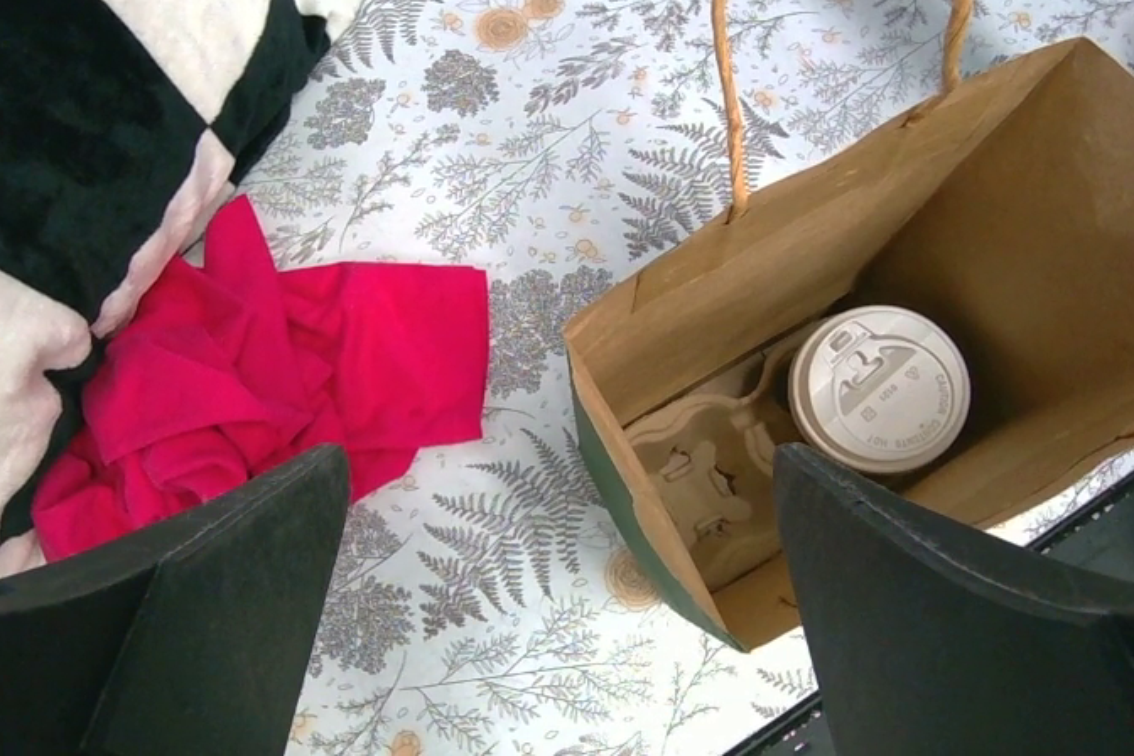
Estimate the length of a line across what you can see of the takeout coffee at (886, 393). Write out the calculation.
Actual span ≈ 8.8 cm
Edges: (807, 340), (954, 439)
Span in the image = √((954 − 807)² + (439 − 340)²) = 177 px
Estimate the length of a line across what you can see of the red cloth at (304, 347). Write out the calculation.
Actual span ≈ 25.1 cm
Edges: (84, 392), (489, 310)
Span in the image = √((489 − 84)² + (392 − 310)²) = 413 px
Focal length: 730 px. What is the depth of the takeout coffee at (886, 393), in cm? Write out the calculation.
Distance = focal length × actual span / span in the image = 730 × 8.8 / 177 = 36.3 cm
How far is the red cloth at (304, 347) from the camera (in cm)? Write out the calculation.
Distance = focal length × actual span / span in the image = 730 × 25.1 / 413 = 44.4 cm
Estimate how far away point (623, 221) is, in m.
0.527
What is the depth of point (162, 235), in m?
0.453
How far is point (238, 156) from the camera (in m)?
0.517
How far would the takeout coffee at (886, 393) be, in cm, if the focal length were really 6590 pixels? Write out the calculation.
Distance = focal length × actual span / span in the image = 6590 × 8.8 / 177 = 327.6 cm
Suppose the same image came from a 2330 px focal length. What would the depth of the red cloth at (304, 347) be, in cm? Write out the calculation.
Distance = focal length × actual span / span in the image = 2330 × 25.1 / 413 = 141.6 cm
